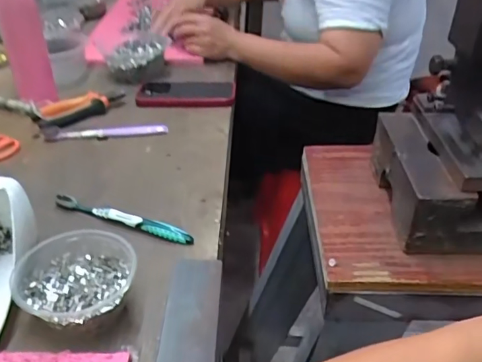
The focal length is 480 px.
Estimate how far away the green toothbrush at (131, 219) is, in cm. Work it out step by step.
Opposite edges: (55, 197), (193, 240)
True size across the view ≈ 16.7 cm
Apparent size = √((193 − 55)² + (240 − 197)²) = 145 px
Distance from the camera = focal length × true size / apparent size = 480 × 16.7 / 145 = 55.3 cm
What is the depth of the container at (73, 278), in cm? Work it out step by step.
Opposite edges: (10, 278), (133, 277)
True size across the view ≈ 11.5 cm
Apparent size = √((133 − 10)² + (278 − 277)²) = 123 px
Distance from the camera = focal length × true size / apparent size = 480 × 11.5 / 123 = 44.9 cm
